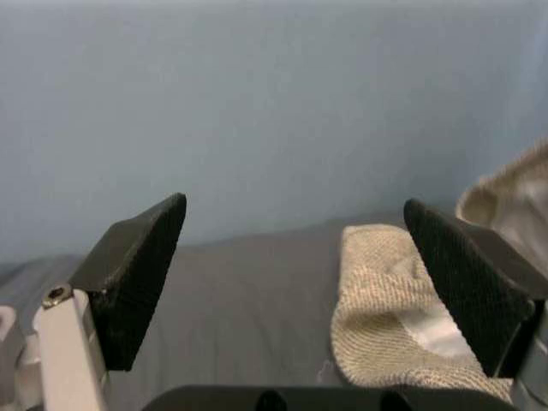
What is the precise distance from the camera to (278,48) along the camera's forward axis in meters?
0.497

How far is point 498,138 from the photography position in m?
0.659

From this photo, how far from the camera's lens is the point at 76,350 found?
0.200 feet

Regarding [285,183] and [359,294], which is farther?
[285,183]

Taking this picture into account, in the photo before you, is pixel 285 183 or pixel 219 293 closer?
pixel 219 293

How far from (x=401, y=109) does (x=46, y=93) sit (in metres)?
0.654

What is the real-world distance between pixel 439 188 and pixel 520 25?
30.0 centimetres

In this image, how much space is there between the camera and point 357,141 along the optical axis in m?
0.602

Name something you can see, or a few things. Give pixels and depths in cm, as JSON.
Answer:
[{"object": "garment", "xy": [376, 292], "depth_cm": 29.7}]

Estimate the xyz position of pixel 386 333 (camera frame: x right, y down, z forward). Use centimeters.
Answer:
(13.5, 11.2, 32.2)

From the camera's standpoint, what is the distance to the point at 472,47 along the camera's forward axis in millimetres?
610

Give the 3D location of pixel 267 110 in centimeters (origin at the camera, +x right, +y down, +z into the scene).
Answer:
(-0.6, -13.3, 52.5)

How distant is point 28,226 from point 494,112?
0.975m

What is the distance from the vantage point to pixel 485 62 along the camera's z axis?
63.0 centimetres

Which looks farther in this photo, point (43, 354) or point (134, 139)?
point (134, 139)

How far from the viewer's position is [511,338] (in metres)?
0.077

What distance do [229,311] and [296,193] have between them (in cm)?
25.9

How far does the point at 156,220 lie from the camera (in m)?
0.099
